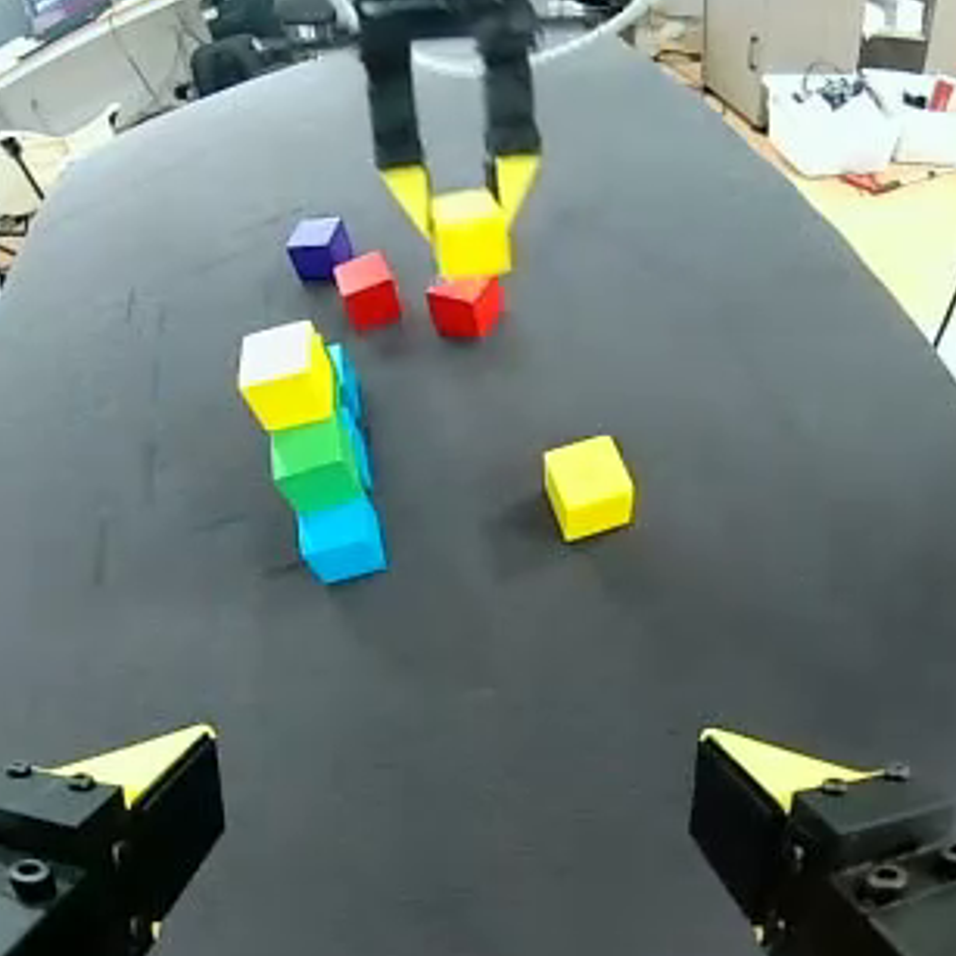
### What distance separates the purple cube at (x=316, y=244) from the yellow cube at (x=586, y=478)? Measure in mm. Just the number.
239

### To grasp the yellow cube at (x=586, y=478), what opening width is needed? Measure in mm. Just the number.
36

### What's the distance to the red cube at (x=365, y=281) from the camera position? Measure in mm. Just the number.
359

### Pick the farther one: the blue cube at (x=344, y=534) or the purple cube at (x=316, y=244).
purple cube

